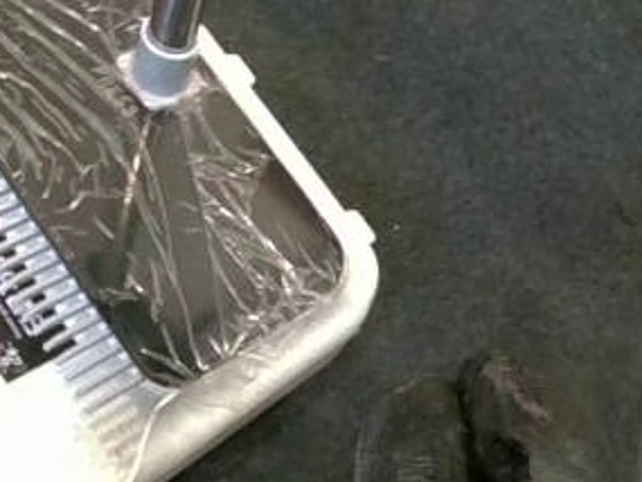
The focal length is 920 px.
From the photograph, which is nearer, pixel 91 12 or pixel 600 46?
pixel 91 12

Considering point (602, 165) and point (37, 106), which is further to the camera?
point (602, 165)

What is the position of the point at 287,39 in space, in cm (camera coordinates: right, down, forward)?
(-1.7, -10.4, 48.0)

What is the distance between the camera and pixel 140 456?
1.112 feet

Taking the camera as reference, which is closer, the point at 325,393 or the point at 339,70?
the point at 325,393

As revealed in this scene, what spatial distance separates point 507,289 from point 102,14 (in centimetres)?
23.7

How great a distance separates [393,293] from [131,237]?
0.487ft

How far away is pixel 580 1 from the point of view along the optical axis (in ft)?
1.901

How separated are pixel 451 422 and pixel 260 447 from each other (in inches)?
12.69

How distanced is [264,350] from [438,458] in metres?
0.279

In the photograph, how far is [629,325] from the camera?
1.609 ft

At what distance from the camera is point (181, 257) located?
34.1 cm

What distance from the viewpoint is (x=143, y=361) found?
0.325 m

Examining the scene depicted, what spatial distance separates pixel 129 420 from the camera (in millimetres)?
365

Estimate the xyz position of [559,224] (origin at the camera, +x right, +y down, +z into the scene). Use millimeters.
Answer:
(133, -9, 499)

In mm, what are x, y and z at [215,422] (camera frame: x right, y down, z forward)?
(-39, 68, 349)

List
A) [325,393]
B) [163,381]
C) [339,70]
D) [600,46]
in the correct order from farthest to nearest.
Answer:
[600,46] > [339,70] > [325,393] > [163,381]

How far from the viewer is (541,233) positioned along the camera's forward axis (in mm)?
492

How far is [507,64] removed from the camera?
0.532 metres

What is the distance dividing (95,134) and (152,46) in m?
0.039

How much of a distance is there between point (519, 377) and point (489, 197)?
413 millimetres

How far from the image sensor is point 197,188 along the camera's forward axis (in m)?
0.353

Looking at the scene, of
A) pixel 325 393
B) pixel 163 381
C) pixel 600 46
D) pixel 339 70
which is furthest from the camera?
pixel 600 46
